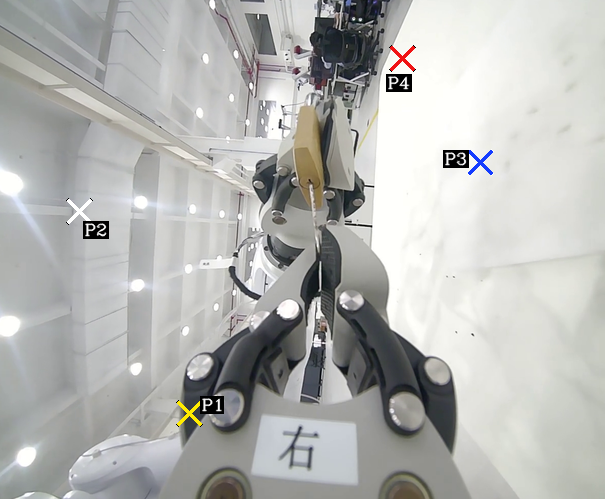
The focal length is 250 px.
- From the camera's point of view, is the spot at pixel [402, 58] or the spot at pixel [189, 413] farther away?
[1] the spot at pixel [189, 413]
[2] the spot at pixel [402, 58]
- 2
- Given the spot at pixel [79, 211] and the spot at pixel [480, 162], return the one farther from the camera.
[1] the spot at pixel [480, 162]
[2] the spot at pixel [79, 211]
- 2
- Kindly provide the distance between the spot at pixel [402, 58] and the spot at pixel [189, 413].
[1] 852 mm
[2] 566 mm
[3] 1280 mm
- 2
